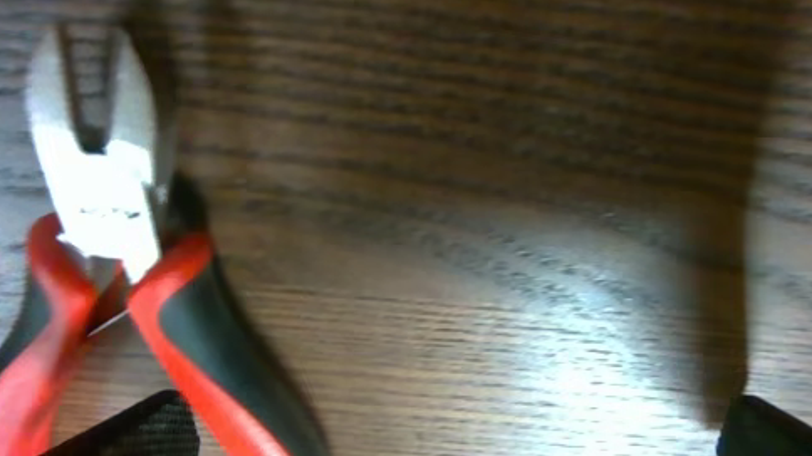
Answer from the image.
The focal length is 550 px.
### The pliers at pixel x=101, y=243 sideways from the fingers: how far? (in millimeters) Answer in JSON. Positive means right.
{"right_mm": -47}

